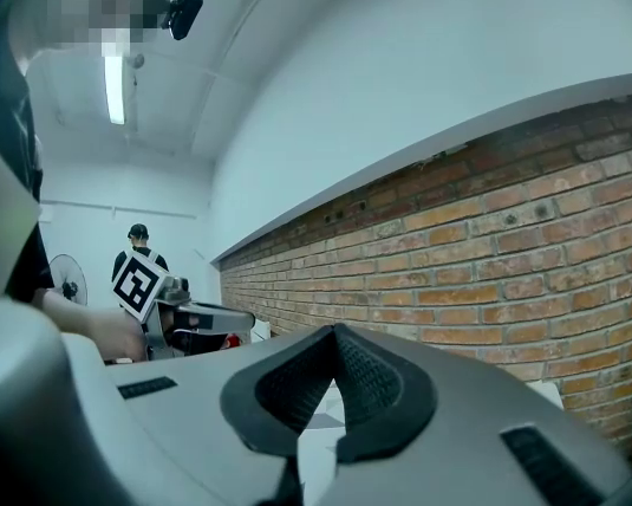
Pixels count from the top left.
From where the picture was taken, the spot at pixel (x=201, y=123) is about 73 in away.
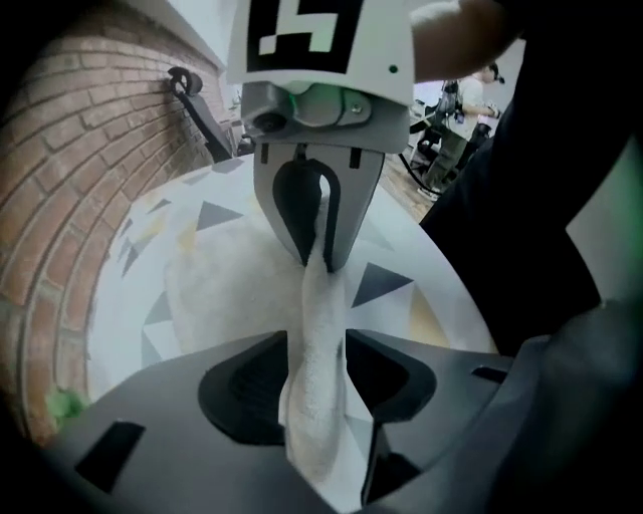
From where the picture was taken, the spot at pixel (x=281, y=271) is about 6 in away.
